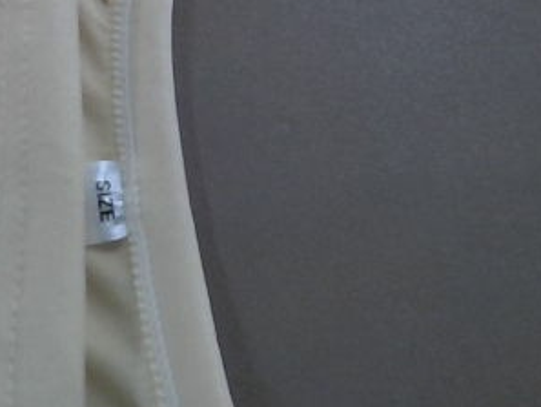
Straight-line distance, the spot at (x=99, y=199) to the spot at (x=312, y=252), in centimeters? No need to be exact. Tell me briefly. Around 5 cm.
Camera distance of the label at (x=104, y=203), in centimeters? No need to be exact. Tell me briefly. The camera is 19 cm from the label at (x=104, y=203).
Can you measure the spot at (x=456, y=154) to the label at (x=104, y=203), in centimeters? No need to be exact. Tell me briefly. The distance is about 8 cm.
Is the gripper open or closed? Can't tell; no gripper is clearly visible
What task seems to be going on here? The camera seems to be looking closely at a piece of cloth, but the exact task isn't clear.
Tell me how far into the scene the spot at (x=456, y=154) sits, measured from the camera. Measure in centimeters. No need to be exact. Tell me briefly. Somewhere near 21 cm.
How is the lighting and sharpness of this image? Dim and slightly blurry
